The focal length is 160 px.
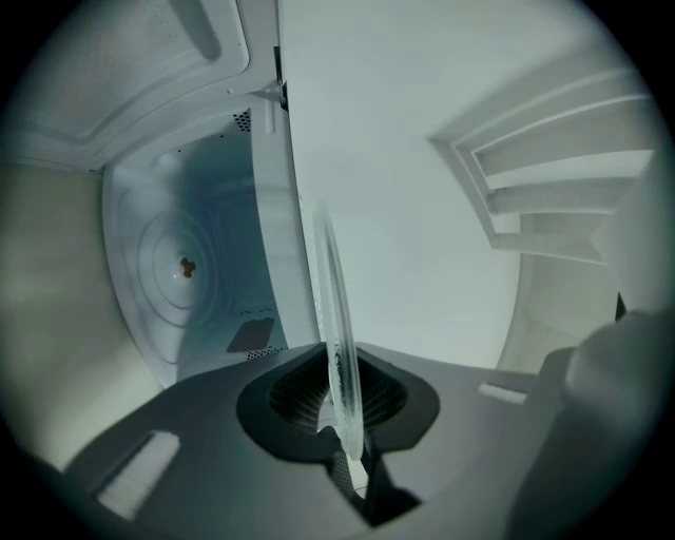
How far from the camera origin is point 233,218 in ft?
1.108

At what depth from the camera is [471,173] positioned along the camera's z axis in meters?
0.600

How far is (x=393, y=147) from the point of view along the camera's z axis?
494 mm

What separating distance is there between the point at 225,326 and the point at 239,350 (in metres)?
0.105

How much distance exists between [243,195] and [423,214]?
0.601 m

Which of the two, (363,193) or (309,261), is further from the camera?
(363,193)

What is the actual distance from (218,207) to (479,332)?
1.361 meters

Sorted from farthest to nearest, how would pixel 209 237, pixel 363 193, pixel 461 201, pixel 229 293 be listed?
pixel 461 201
pixel 363 193
pixel 229 293
pixel 209 237

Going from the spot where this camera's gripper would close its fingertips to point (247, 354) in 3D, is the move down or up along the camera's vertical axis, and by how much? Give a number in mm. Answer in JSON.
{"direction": "down", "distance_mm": 76}

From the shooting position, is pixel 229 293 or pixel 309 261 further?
pixel 229 293

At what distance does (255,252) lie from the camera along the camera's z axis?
36.4cm

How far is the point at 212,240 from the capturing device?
0.307m

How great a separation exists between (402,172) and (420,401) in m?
0.654

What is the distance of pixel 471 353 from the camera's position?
30.27 inches

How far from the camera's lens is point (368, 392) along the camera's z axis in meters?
0.083

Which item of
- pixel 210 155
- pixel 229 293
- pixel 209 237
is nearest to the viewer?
pixel 210 155

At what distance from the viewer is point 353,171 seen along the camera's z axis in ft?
1.566

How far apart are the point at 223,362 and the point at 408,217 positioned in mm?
644

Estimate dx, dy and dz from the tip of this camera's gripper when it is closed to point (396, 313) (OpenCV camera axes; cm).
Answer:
(21.9, 12.2, 46.7)

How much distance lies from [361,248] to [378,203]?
168mm

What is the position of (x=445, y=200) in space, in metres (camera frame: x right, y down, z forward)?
(0.465, -0.288, 0.575)

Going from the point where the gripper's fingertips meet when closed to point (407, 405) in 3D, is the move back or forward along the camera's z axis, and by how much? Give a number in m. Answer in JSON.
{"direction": "back", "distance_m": 0.063}

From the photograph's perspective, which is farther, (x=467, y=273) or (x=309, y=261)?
(x=467, y=273)

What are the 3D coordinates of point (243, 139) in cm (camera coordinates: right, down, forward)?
(-11.0, -15.1, 14.1)

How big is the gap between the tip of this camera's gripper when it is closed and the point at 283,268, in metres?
0.075

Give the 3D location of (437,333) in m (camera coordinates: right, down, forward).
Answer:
(0.474, 0.312, 0.650)

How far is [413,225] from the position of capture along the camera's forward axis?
55.0cm
